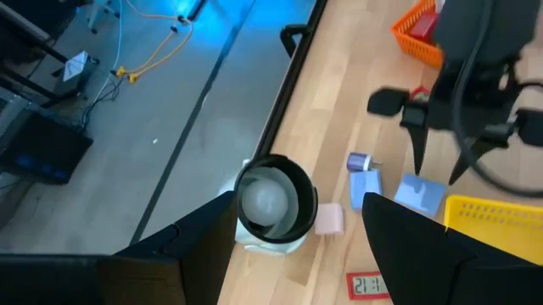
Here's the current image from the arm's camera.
After a horizontal flip of this photo, the pinkish block at pixel (328, 221) would be on which side of the gripper: right or left?
Options: right | left
-> left
With pixel x growing to the right, is the pinkish block at pixel (328, 221)'s x-coordinate smaller or larger than the gripper's in the camera image?
Options: smaller | larger
-> larger
Would pushing the blue block at pixel (365, 180) toward the gripper mean moving it leftward in the camera's view?
Options: no | yes
-> yes
